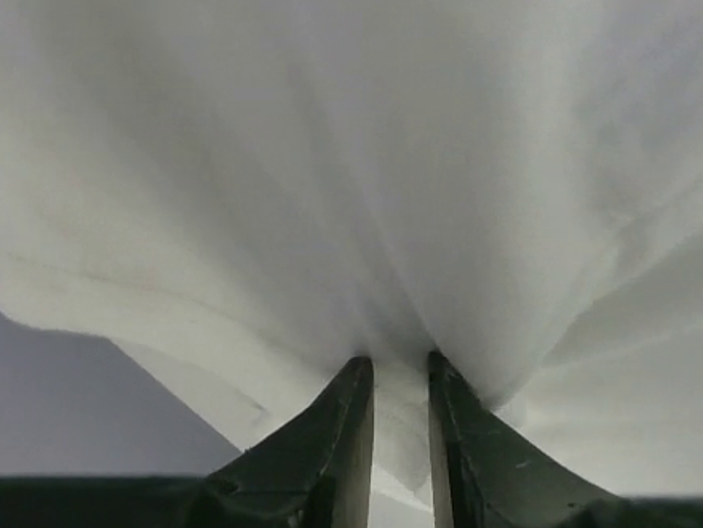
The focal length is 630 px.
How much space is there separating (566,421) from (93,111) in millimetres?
130

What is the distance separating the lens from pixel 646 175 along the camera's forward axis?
0.102 meters

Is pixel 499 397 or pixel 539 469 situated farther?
pixel 499 397

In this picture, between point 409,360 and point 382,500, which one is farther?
point 382,500

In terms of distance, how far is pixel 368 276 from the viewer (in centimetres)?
13.7

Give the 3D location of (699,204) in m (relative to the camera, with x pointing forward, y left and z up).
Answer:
(0.102, -0.058, 0.010)

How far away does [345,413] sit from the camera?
10.6cm

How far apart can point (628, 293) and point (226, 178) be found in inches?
3.29

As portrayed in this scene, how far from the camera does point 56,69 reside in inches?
4.91

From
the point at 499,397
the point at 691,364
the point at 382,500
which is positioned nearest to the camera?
the point at 691,364

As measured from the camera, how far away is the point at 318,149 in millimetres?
118

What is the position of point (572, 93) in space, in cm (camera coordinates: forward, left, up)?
(9.6, -3.4, 2.6)

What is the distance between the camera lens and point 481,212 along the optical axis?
115 millimetres

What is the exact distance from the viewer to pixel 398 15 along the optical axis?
9.4 centimetres

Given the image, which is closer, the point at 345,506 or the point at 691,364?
the point at 345,506

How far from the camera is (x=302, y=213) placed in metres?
0.131

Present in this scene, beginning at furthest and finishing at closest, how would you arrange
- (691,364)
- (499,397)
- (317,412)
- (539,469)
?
1. (499,397)
2. (691,364)
3. (317,412)
4. (539,469)

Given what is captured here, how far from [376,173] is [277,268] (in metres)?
0.040

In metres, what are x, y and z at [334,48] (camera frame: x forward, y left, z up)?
(0.102, 0.003, 0.034)

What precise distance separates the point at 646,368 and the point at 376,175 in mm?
74

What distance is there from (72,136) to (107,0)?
37 millimetres

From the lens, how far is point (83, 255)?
16.4cm

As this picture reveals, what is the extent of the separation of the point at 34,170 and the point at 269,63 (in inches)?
2.77
